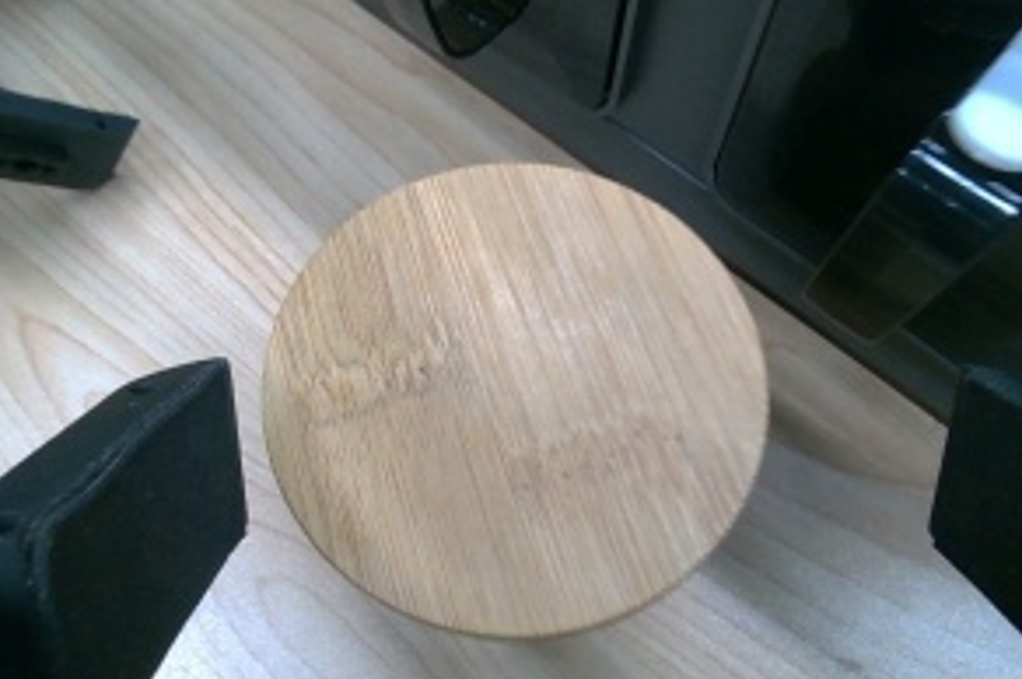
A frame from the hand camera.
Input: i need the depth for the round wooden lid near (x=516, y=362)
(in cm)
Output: Looks like 11.8cm.
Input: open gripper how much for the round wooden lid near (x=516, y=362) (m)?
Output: 0.075m or so.
